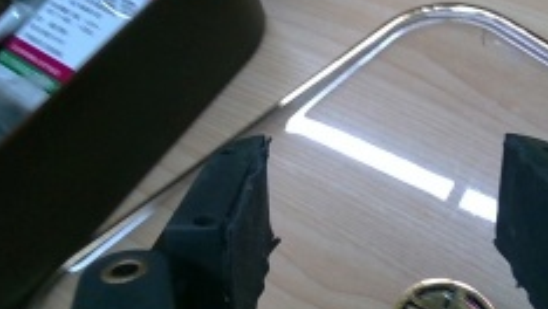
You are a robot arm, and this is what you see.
(1) I want to know how far the box at (139, 101) is from the camera. Use mm.
Solution: 214
(2) For this image, determine the depth of point (3, 162). Use mm.
Solution: 181
(3) Say whether point (401, 265) is located less than 380 mm from the camera that shot this. Write 1 for yes and 0 for no.
Solution: 1
(4) Depth estimate for point (373, 87), please. Use mm.
Solution: 227
(5) How far off is point (153, 127) from whoever took this picture in mm?
Solution: 226
